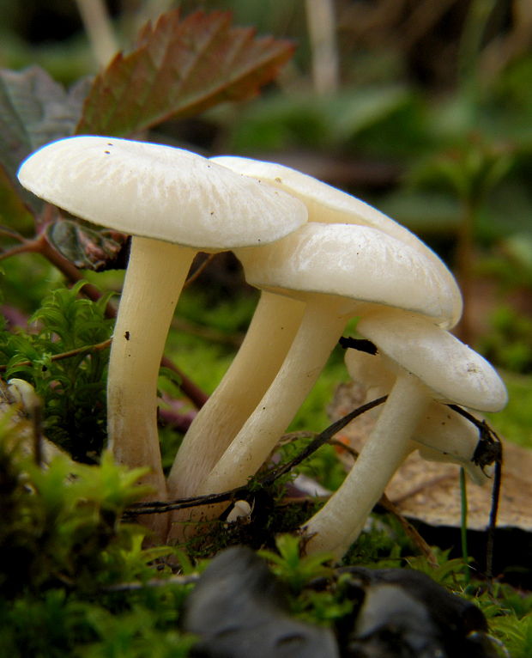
- How far is the twig @ 261,480 from where the picture was taken?
- ~0.146 m
- Determine the distance from the twig @ 261,480 to the curved mushroom stem @ 143,356.
- ~0.025 m
- does the point at 382,320 exceed 0.27 m in distance from the camera
Yes or no?
- No
- which is deeper the point at 117,120 or the point at 213,206
- The point at 117,120
- What's the z-distance of the curved mushroom stem @ 143,356 from the camera?
- ~0.144 m
- From this vantage point, how far off is the point at 251,454?
- ~0.144 m
